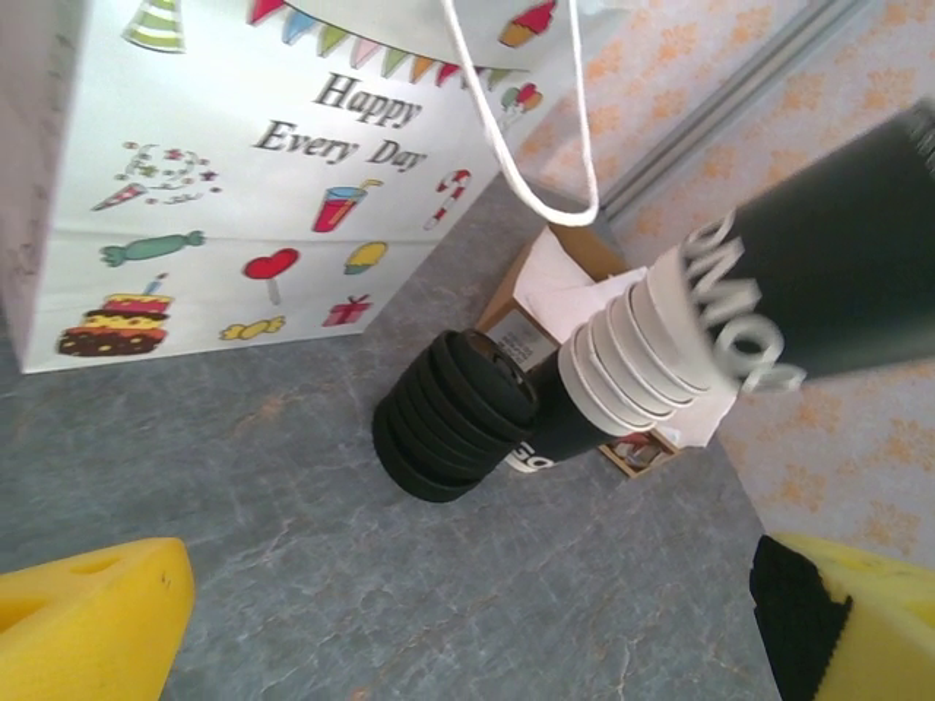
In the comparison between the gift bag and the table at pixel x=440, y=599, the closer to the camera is the gift bag.
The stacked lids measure 11.0 cm across.
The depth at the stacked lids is 34.4 cm.
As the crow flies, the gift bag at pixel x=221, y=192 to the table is 26.3 cm.
